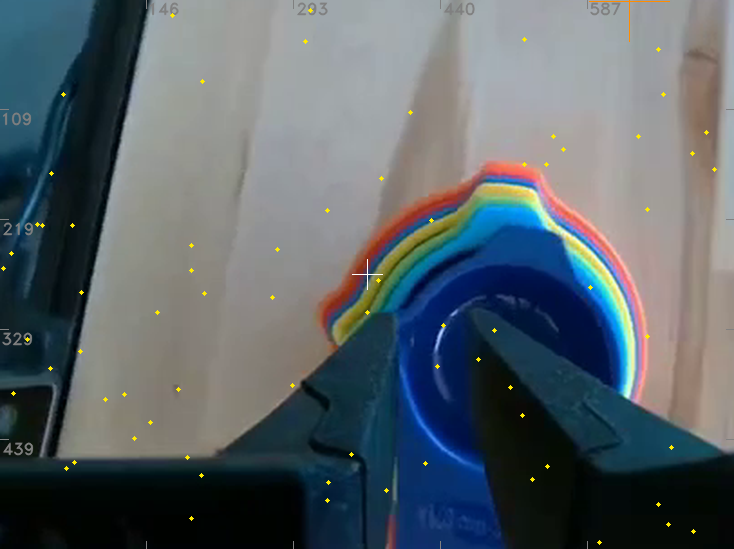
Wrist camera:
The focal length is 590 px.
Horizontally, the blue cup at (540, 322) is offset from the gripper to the right.
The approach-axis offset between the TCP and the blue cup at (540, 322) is 4cm.
